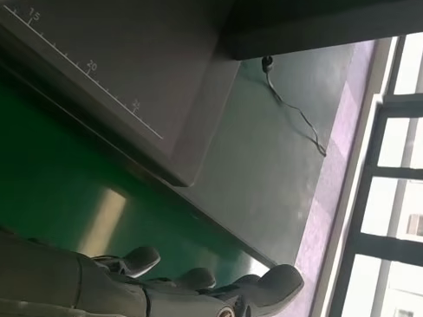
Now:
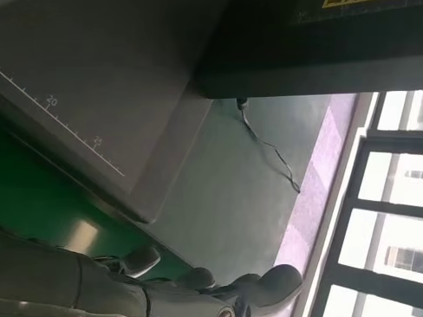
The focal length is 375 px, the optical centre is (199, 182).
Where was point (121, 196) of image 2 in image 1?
[162, 159]
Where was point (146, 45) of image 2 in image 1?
[174, 7]
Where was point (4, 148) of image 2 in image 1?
[46, 120]
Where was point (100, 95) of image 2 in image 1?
[136, 59]
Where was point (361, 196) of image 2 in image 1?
[380, 163]
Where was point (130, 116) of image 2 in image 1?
[165, 79]
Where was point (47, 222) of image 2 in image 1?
[90, 191]
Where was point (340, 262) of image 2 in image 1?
[362, 231]
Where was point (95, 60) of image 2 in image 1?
[129, 23]
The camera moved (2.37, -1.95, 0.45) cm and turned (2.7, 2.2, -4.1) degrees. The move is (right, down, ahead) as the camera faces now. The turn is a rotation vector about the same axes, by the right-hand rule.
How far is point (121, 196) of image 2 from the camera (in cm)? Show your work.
In image 1: (162, 159)
Lens distortion: small
With the camera's turn undone = (162, 159) rotated by (-2.7, -2.2, 4.1) degrees = (149, 174)
Parallax in x = 149 − 121 = 28 px
Pixels from centre = 149 − 199 = -50 px
Depth = (focal length × move right − pixels from centre × move ahead) / parallax = (375 × 2.37 − (-50) × 0.45) / 28 = (888.75 − (-22.5)) / 28 = 911.25 / 28 = 32.5 cm
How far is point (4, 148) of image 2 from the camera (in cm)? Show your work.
In image 1: (46, 120)
Lens distortion: small
With the camera's turn undone = (46, 120) rotated by (-2.7, -2.2, 4.1) degrees = (34, 126)
Parallax in x = 34 − 4 = 30 px
Pixels from centre = 34 − 199 = -165 px
Depth = (focal length × move right − pixels from centre × move ahead) / parallax = (375 × 2.37 − (-165) × 0.45) / 30 = (888.75 − (-74.25)) / 30 = 963 / 30 = 32.1 cm
